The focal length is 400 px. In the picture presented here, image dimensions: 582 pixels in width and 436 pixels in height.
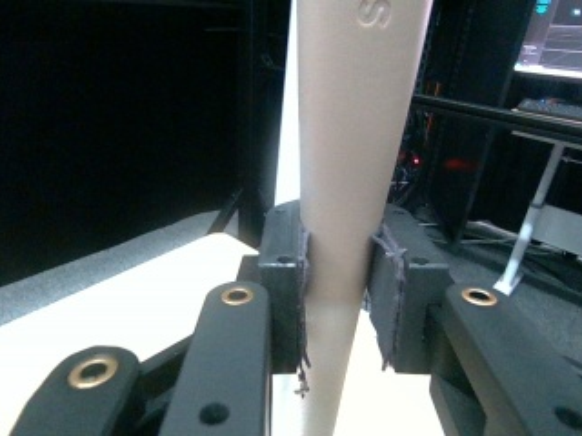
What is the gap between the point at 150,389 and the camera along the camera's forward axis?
6.3 centimetres

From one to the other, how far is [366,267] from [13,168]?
1.406m

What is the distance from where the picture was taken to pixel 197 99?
5.154 feet

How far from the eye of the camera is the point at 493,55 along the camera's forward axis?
1359 millimetres

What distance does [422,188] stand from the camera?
6.603ft

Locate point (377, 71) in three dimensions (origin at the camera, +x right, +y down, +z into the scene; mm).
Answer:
(14, -24, 65)

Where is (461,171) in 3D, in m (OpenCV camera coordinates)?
(0.732, -0.200, 1.686)

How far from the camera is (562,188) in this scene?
1.559m

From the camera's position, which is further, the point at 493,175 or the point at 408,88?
the point at 493,175

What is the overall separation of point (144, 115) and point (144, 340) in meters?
1.144

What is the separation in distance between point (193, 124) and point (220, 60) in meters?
0.276

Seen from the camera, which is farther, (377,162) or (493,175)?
(493,175)

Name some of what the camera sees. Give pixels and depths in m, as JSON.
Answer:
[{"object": "handle", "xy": [339, 171], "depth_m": 0.076}]

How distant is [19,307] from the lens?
1.303m

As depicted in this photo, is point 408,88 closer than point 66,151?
Yes

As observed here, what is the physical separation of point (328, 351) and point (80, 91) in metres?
1.394

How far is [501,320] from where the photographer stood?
63 mm

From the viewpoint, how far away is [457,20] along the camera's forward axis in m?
1.620
